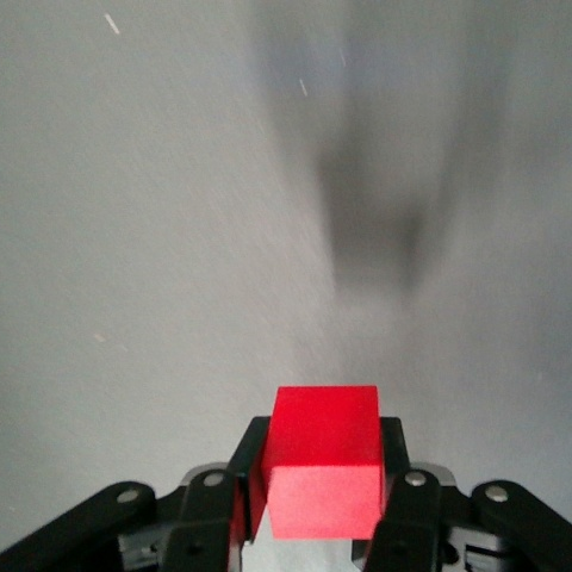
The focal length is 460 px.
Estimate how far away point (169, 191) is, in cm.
18.5
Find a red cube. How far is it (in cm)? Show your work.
Pixel: (323, 453)
Opposite edges: (322, 386), (322, 538)
Apparent size = 538 - 386 = 152 px
True size ≈ 4.6 cm
Depth = focal length · true size / apparent size = 460 · 4.6 / 152 = 13.9 cm
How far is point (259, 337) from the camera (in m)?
0.224
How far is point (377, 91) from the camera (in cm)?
16.4
